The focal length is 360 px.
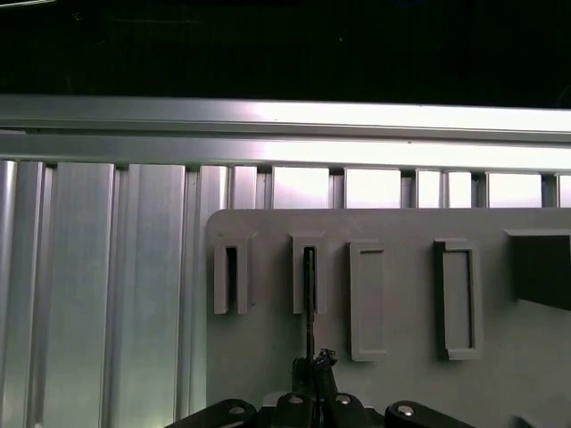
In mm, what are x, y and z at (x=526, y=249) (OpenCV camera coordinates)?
(120, 15, 174)

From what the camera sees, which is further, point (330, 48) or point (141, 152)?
point (330, 48)

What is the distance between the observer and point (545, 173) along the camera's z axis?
19.6 centimetres

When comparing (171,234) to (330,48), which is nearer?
(171,234)

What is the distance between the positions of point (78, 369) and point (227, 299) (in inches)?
3.83

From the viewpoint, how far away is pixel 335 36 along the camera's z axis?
2.948 feet

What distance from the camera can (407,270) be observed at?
18.5 centimetres

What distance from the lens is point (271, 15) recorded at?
35.41 inches

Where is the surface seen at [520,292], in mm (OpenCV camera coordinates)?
(121, 37, 179)

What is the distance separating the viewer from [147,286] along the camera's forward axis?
18.8 centimetres

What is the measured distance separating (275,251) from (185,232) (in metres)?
0.050

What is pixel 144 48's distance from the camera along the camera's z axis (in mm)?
884

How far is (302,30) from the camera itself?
0.898 metres

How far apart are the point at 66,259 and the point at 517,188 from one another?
0.249 m

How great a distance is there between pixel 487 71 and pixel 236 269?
995 millimetres

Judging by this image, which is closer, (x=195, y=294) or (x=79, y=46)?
(x=195, y=294)

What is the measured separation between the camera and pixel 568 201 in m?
0.195
